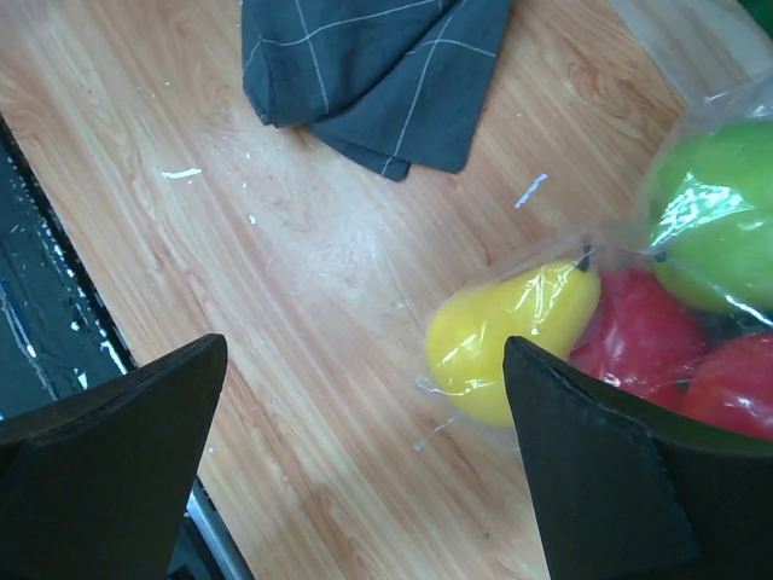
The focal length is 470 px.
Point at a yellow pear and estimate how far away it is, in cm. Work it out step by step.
Location: (546, 305)
Endpoints: (449, 398), (562, 260)
Size in the image = √((562 − 449)² + (398 − 260)²) = 178 px
True size ≈ 8.2 cm
Distance from the camera = focal length × true size / size in the image = 470 × 8.2 / 178 = 21.7 cm
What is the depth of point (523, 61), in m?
0.289
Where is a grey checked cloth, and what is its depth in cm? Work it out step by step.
Location: (384, 77)
Endpoints: (244, 90), (487, 90)
Size in the image = 487 − 244 = 243 px
True size ≈ 16.2 cm
Distance from the camera = focal length × true size / size in the image = 470 × 16.2 / 243 = 31.3 cm
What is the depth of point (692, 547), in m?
0.063
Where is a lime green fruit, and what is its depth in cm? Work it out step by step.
Location: (709, 186)
Endpoints: (708, 134), (708, 309)
Size in the image = 309 − 134 = 175 px
True size ≈ 7.0 cm
Distance from the camera = focal length × true size / size in the image = 470 × 7.0 / 175 = 18.8 cm
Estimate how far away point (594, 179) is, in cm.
27.4
